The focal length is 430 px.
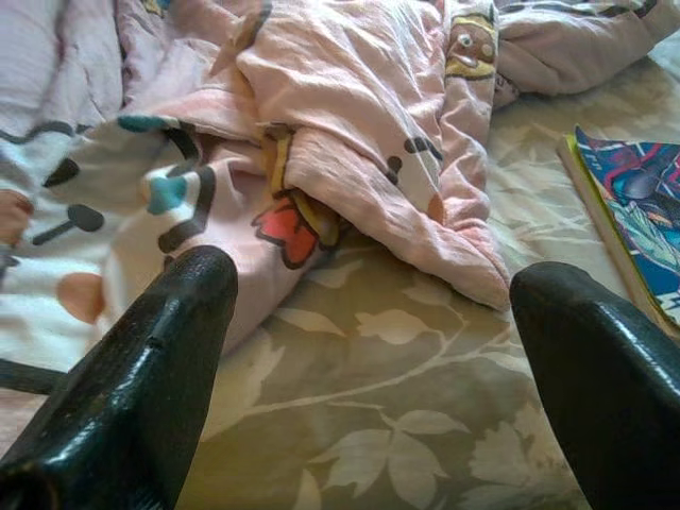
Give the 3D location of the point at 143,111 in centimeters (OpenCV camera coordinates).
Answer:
(-12.2, -8.9, 26.3)

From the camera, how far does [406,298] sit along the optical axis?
27.4 centimetres

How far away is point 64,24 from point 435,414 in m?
0.427

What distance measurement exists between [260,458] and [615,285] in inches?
10.17

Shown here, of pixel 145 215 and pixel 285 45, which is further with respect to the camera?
pixel 285 45

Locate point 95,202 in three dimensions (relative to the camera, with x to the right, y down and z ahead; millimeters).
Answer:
(-140, -30, 242)

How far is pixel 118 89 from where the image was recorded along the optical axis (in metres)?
0.339

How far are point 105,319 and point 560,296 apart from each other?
0.202m

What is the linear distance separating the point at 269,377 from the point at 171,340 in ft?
0.605

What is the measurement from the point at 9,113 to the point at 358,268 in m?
0.240

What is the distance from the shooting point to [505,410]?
0.822 feet

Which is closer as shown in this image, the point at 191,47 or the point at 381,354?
the point at 381,354

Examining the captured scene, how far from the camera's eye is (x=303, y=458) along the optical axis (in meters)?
0.236

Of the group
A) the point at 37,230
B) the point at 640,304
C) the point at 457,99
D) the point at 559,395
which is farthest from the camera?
the point at 457,99

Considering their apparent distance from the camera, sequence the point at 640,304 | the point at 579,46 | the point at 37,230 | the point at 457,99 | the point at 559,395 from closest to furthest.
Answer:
1. the point at 559,395
2. the point at 37,230
3. the point at 640,304
4. the point at 457,99
5. the point at 579,46

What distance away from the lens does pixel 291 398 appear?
0.784 ft

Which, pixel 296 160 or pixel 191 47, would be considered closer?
pixel 296 160

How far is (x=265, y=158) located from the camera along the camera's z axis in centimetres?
28.2

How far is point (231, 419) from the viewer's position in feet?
0.758

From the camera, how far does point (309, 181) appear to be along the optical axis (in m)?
0.251

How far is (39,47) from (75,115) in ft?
0.287

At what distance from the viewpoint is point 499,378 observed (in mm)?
254

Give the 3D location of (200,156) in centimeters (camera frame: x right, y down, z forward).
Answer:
(-9.4, -6.5, 28.3)
